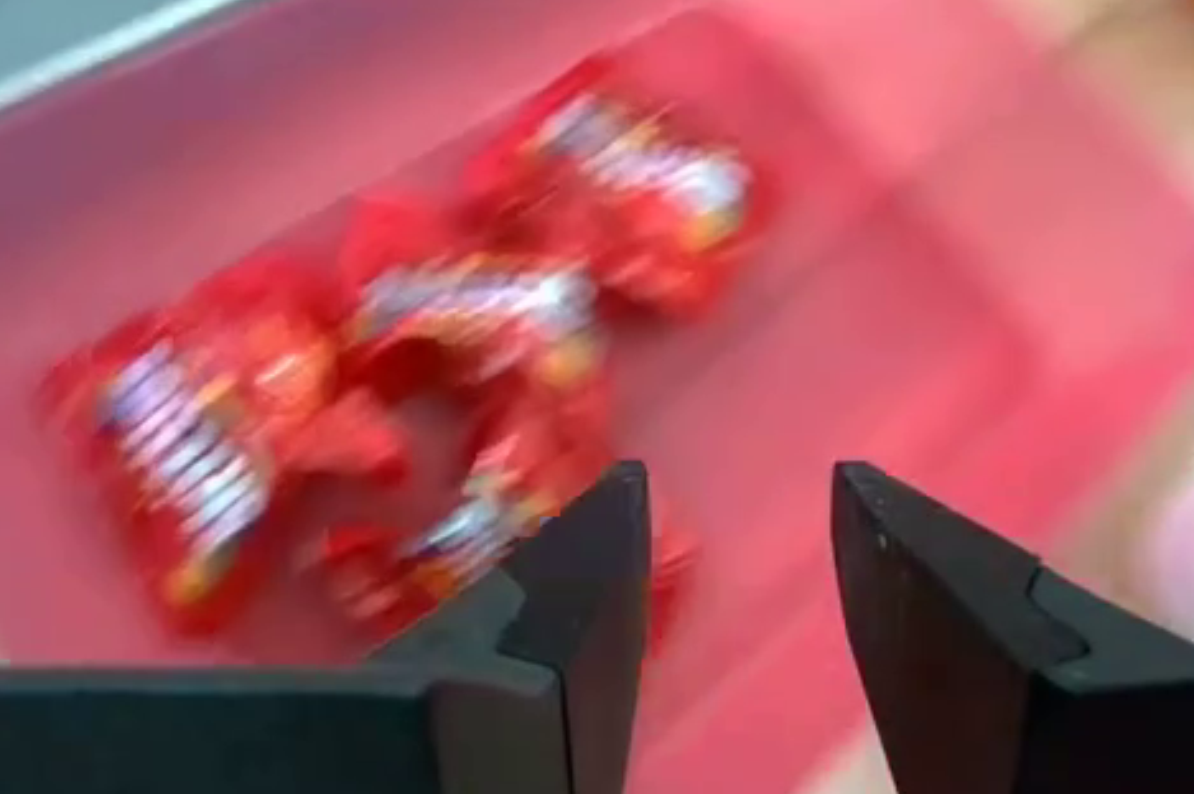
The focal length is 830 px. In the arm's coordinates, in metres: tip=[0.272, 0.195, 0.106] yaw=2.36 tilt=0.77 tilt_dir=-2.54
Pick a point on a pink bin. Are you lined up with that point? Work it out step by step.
Pink bin: pixel (994, 291)
Where the gripper would land if lowered vertically: (634, 592)
Offset right in the image: about 0.111 m
Offset up in the image: about 0.093 m
Image right, in the arm's axes = (cos(yaw), sin(yaw)) = (cos(2.36), sin(2.36)) = (-0.710, 0.704)
Image up, in the arm's axes = (-sin(yaw), cos(yaw)) = (-0.704, -0.710)
Move = offset right * image right + offset up * image up = 0.111 * (-0.710, 0.704) + 0.093 * (-0.704, -0.710) = (-0.144, 0.012) m
Goal = tip + move = (0.272, 0.195) + (-0.144, 0.012) = (0.128, 0.207) m
Length of the move = sqrt((-0.144)^2 + 0.012^2) = 0.144 m
Lined up (within 0.02 m)? 0.144 >= 0.02, so no
